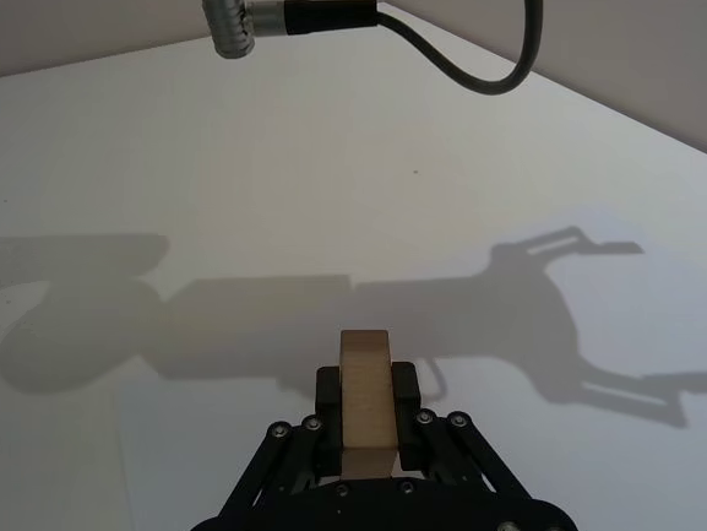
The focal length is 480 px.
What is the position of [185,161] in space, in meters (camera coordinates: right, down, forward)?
(-0.125, -0.078, 0.356)

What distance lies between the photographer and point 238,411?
0.695 feet

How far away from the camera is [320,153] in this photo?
0.361 metres

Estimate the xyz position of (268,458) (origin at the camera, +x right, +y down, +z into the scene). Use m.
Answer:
(-0.023, 0.053, 0.133)

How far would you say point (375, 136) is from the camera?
377mm

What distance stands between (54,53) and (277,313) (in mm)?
427

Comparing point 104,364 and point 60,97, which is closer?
point 104,364

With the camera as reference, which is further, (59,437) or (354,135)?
(354,135)

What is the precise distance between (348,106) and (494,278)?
223 millimetres

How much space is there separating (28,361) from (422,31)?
19.76 inches

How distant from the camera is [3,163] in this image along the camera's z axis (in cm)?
35.8

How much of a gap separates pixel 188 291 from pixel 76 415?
0.079 m

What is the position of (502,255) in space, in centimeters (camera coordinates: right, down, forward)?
(8.7, -0.6, 28.0)

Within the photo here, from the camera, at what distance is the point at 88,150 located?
369mm

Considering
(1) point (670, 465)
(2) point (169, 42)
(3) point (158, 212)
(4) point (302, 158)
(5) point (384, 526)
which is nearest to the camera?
(5) point (384, 526)

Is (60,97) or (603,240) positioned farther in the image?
(60,97)

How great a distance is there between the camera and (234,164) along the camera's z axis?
0.352 m

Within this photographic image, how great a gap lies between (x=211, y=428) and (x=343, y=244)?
0.422 feet

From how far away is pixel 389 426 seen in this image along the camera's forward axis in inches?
5.91

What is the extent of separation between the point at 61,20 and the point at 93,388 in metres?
0.423

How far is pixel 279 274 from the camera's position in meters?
0.271

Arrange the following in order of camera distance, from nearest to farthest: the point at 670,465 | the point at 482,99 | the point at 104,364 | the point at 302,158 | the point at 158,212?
the point at 670,465
the point at 104,364
the point at 158,212
the point at 302,158
the point at 482,99

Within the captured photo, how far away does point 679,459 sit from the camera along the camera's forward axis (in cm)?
19.5
